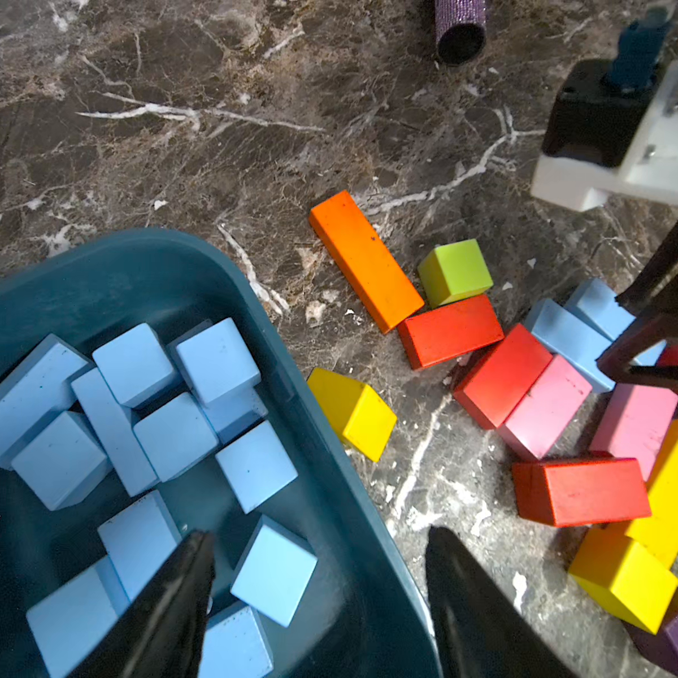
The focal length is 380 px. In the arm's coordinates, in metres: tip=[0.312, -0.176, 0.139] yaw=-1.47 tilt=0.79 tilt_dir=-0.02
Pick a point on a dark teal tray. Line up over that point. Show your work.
Dark teal tray: at (143, 241)
Going straight down, the gripper lands at: (287, 499)
Gap right in the image: about -0.071 m
Gap up in the image: about 0.108 m
Image right, in the arm's axes = (cos(yaw), sin(yaw)) = (cos(-1.47), sin(-1.47)) = (0.101, -0.995)
Image up, in the arm's axes = (-sin(yaw), cos(yaw)) = (0.995, 0.101)
Move = gap right * image right + gap up * image up = -0.071 * (0.101, -0.995) + 0.108 * (0.995, 0.101) = (0.100, 0.082) m
Target = tip + move = (0.312, -0.176) + (0.100, 0.082) = (0.412, -0.094) m
Length of the move = sqrt(0.100^2 + 0.082^2) = 0.129 m
Lined up to begin with (within 0.02 m)? 0.129 >= 0.02, so no
